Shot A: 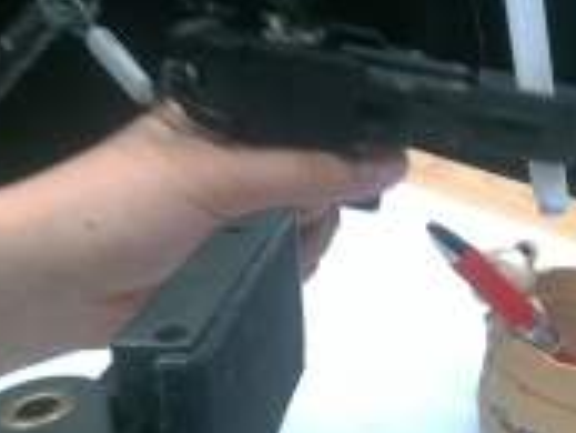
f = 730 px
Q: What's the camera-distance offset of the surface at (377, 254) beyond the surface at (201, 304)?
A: Just about 44.0 centimetres.
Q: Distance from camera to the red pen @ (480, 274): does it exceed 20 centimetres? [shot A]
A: yes
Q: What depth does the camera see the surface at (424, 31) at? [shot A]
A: About 149.8 centimetres.
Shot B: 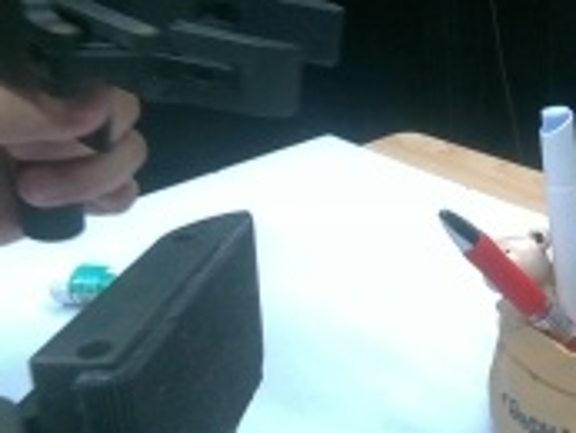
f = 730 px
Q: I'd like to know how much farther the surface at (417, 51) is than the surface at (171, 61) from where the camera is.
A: 133.8 centimetres farther.
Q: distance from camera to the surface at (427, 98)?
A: Roughly 159.8 centimetres.
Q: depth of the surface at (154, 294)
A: It's about 8.1 centimetres away.
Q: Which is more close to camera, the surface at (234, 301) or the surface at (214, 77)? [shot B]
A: That's the surface at (234, 301).
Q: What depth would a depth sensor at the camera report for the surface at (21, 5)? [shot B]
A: I'd say 24.3 centimetres.
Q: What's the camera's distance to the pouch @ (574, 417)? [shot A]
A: Depth: 25.9 centimetres.
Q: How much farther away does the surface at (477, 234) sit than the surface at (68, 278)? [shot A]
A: Around 29.3 centimetres, I think.
